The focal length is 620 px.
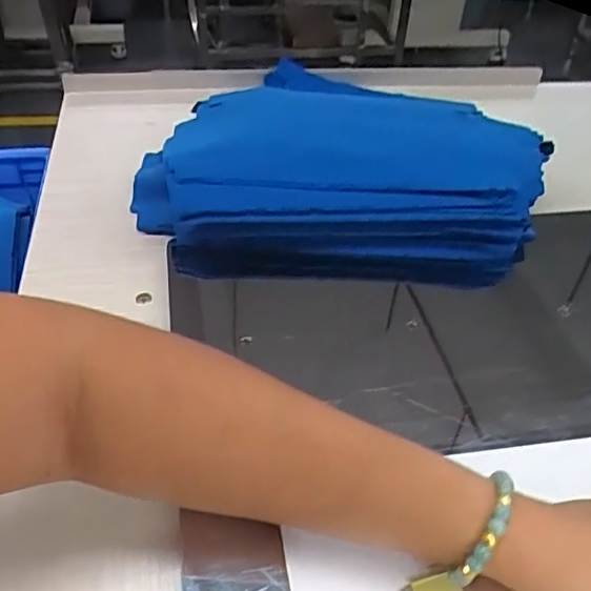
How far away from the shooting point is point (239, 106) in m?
0.564

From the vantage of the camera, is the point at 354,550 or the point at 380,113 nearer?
the point at 354,550

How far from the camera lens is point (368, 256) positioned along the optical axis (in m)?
0.498

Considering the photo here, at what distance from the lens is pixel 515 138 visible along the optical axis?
559 mm

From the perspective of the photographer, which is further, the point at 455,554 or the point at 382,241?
the point at 382,241

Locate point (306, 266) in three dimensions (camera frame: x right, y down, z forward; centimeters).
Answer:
(0.9, -2.4, 50.6)

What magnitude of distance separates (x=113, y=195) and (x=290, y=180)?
0.182 meters

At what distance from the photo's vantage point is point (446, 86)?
79.4 cm

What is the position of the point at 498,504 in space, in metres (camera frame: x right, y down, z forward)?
(0.090, 0.093, 0.273)

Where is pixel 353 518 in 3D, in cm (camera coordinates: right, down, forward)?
(2.7, 10.2, 28.1)

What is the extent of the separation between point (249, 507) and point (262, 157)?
29.4 cm

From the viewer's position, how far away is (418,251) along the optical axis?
49.5 cm

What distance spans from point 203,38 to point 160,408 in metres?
2.691

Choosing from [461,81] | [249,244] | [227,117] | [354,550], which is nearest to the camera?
[354,550]

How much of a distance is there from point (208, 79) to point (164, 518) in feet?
1.856

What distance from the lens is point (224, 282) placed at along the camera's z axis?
0.508 metres

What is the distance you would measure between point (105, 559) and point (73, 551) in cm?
1.8

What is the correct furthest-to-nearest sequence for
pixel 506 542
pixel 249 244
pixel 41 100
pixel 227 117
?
pixel 41 100 > pixel 227 117 > pixel 249 244 > pixel 506 542

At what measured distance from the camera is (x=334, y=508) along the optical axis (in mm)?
279

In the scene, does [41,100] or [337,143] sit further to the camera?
[41,100]

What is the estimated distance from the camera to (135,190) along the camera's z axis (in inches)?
21.79

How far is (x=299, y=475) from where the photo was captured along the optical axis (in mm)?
271

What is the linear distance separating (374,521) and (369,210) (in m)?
0.266
